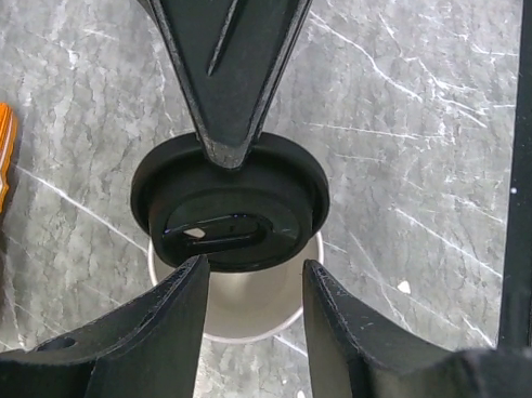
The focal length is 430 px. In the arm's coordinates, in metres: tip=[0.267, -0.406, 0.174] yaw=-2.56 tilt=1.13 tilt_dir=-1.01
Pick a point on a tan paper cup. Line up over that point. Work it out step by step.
Tan paper cup: at (257, 304)
Going straight down, the gripper lands at: (256, 296)
Offset right in the picture ≈ 0.001 m
Offset up in the picture ≈ -0.006 m
Picture right, in the arm's axes = (cos(yaw), sin(yaw)) = (cos(-2.56), sin(-2.56)) = (-0.836, -0.549)
Picture up, in the arm's axes = (-sin(yaw), cos(yaw)) = (0.549, -0.836)
Move = offset right * picture right + offset up * picture up = 0.001 * (-0.836, -0.549) + (-0.006) * (0.549, -0.836) = (-0.004, 0.004) m
Target = tip + move = (0.267, -0.406) + (-0.004, 0.004) = (0.263, -0.402) m
Distance to move = sqrt((-0.004)^2 + 0.004^2) = 0.006 m
Lined up before moving (within 0.02 m)? 0.006 < 0.02, so yes
